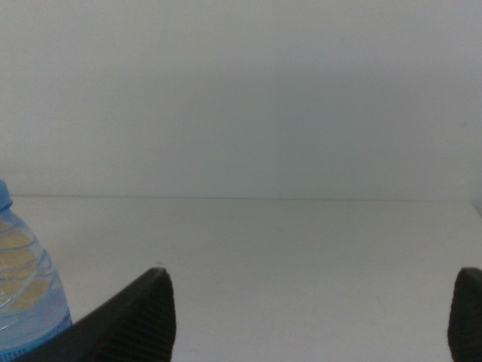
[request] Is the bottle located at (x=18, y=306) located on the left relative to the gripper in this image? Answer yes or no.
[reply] Yes.
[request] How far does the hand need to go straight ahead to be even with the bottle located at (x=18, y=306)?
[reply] 0.130 m.
